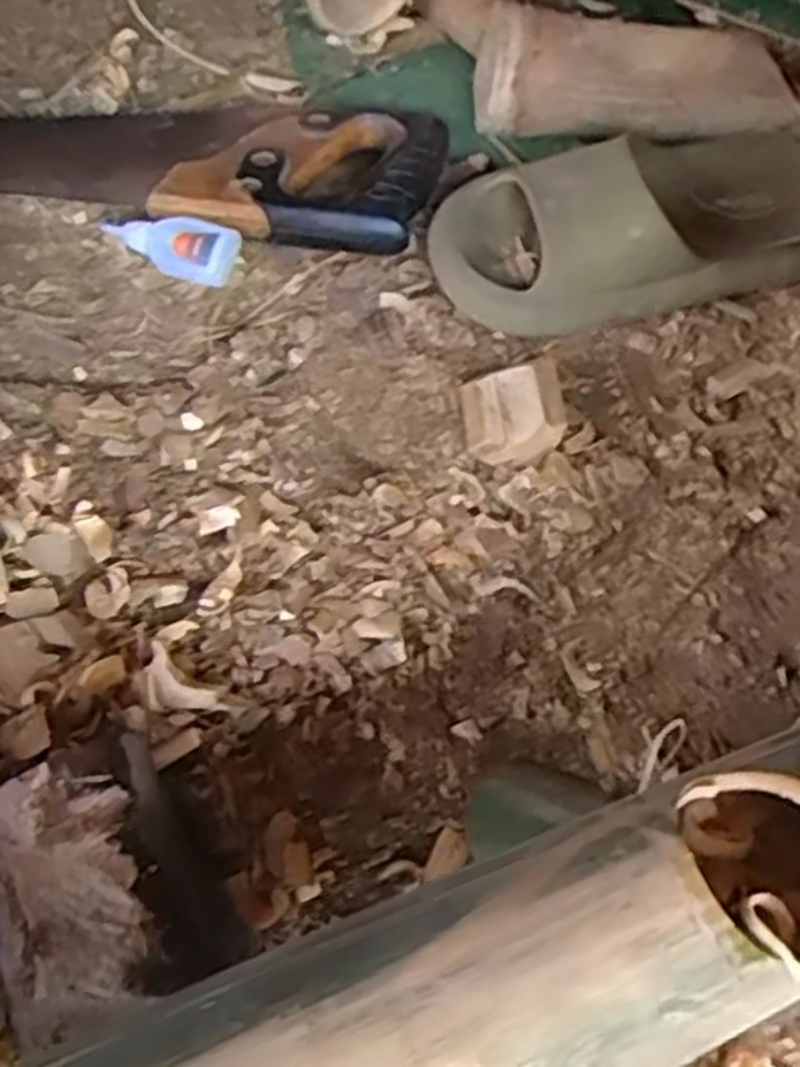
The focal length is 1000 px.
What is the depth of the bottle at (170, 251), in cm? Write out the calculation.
Endpoints: (100, 225), (236, 263)
True span ≈ 7.8 cm
Apparent span = √((236 - 100)² + (263 - 225)²) = 141 px
Depth = focal length × true span / apparent span = 1000 × 7.8 / 141 = 55.3 cm
